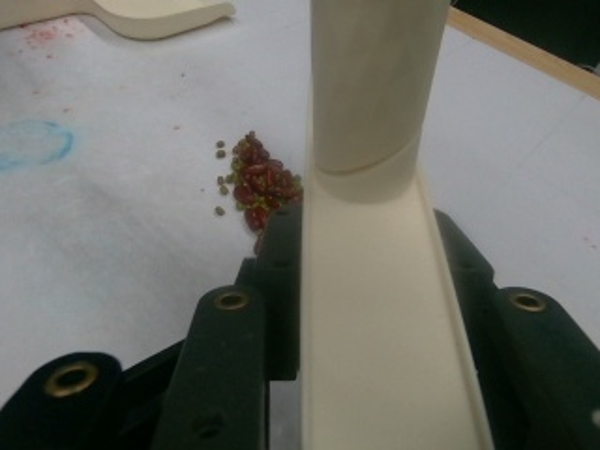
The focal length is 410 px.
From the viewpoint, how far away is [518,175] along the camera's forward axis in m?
0.28

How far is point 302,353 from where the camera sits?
7.2cm

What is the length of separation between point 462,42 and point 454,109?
0.403 ft

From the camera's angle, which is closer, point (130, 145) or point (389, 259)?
point (389, 259)

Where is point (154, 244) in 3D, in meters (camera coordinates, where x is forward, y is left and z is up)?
(0.213, 0.074, -0.010)

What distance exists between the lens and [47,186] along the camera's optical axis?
23.1cm

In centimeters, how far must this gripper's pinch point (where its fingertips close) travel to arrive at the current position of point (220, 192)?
14.4

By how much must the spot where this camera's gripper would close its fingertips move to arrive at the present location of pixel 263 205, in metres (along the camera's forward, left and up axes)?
(0.121, 0.035, 0.018)

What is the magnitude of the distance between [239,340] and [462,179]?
0.24 m

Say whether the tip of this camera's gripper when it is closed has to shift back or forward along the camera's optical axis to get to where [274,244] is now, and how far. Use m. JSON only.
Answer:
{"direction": "back", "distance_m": 0.021}

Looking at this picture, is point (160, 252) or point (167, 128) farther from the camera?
point (167, 128)

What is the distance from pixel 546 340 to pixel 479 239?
0.19 metres

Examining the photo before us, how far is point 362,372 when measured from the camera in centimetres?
6.9

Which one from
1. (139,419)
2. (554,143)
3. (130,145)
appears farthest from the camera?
(554,143)

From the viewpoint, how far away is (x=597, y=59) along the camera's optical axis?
135.9cm

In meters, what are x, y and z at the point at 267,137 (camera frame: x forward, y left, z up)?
(0.274, 0.022, 0.058)

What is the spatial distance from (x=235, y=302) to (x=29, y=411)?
1.28 inches

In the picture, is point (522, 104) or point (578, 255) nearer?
point (578, 255)

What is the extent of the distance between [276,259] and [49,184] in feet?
0.66

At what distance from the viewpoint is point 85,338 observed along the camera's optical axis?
0.590 ft

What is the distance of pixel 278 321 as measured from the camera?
0.08 m

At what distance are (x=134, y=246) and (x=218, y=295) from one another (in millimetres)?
153

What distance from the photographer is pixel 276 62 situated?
0.34 meters

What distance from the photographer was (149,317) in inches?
7.41

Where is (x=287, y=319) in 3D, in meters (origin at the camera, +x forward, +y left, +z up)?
(0.079, 0.002, -0.018)

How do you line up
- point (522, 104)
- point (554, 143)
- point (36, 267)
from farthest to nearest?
point (522, 104)
point (554, 143)
point (36, 267)

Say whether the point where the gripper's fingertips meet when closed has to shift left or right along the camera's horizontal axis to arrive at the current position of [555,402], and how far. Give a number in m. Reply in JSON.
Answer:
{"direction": "right", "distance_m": 0.017}
